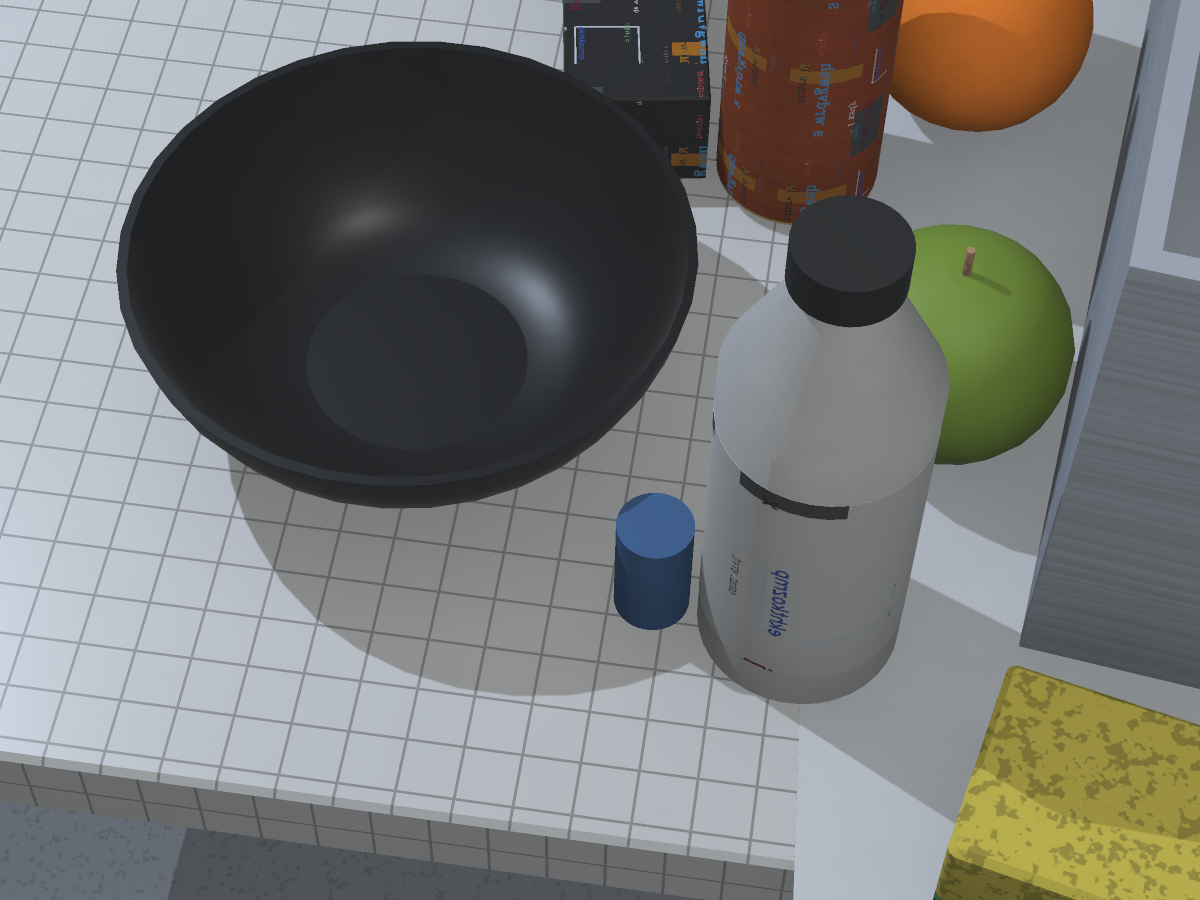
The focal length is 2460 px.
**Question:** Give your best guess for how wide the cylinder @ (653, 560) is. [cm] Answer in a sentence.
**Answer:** I'd put it at 2.1 cm.

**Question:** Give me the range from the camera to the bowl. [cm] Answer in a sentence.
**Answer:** I'd say 78.1 cm.

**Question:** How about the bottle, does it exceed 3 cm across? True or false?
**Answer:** True

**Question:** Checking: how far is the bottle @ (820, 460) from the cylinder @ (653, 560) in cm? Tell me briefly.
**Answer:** Approximately 9.2 cm.

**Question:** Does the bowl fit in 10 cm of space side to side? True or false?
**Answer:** False

